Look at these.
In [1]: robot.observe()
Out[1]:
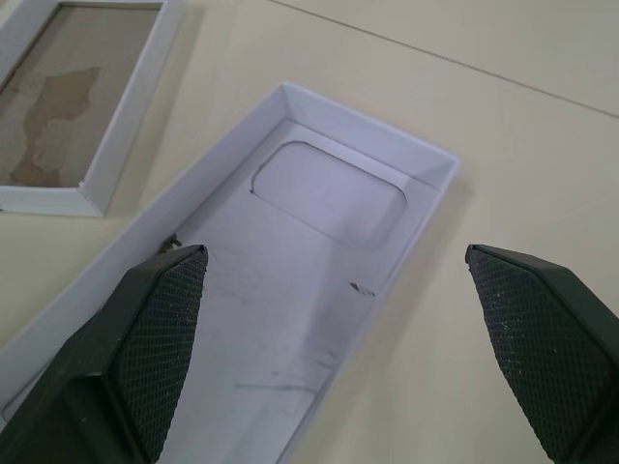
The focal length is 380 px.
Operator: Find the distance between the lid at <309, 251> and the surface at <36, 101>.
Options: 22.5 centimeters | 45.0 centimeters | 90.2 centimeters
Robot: 22.5 centimeters
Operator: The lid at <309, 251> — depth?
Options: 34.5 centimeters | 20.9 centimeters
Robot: 20.9 centimeters
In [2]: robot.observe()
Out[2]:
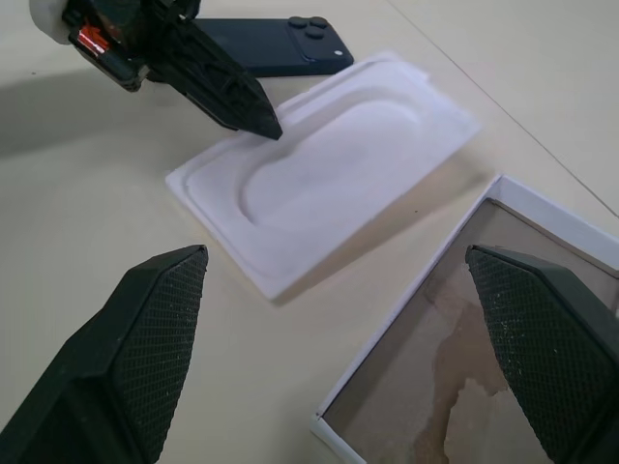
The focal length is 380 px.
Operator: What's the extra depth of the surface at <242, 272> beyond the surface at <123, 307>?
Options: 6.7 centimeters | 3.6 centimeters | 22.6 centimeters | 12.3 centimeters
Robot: 12.3 centimeters
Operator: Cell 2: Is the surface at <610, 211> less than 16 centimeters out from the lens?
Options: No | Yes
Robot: No
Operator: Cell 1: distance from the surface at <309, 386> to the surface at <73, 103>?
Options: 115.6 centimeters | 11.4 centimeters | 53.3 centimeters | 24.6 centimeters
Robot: 24.6 centimeters
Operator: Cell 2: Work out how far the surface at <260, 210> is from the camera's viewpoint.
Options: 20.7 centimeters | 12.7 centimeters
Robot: 20.7 centimeters
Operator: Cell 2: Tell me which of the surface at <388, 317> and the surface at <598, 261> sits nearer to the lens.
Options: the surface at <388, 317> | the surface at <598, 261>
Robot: the surface at <388, 317>
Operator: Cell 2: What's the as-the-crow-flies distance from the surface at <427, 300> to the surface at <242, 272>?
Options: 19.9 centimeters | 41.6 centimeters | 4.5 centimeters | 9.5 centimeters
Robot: 9.5 centimeters
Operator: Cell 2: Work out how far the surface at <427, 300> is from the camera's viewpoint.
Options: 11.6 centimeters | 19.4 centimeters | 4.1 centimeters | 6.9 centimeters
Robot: 19.4 centimeters
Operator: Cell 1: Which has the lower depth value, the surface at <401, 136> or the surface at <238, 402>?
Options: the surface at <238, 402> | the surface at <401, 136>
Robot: the surface at <238, 402>
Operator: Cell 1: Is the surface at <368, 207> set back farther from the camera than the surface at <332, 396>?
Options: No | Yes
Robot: Yes
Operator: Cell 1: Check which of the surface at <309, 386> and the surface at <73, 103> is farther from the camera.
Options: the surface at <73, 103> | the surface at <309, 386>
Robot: the surface at <73, 103>
